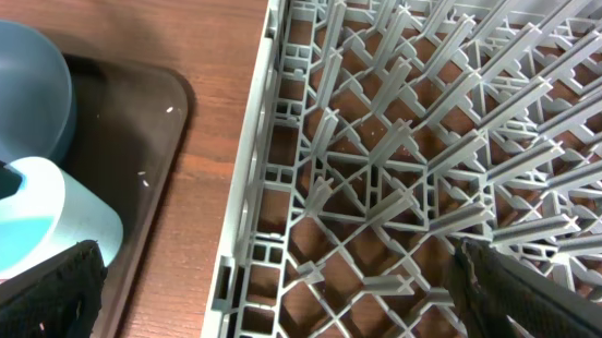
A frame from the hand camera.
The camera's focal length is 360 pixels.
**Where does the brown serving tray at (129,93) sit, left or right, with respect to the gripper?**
Left

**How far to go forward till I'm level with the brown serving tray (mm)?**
273 mm

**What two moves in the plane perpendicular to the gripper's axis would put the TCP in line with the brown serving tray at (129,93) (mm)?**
Left 145 mm and down 35 mm

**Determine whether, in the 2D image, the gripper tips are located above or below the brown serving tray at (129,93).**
Below

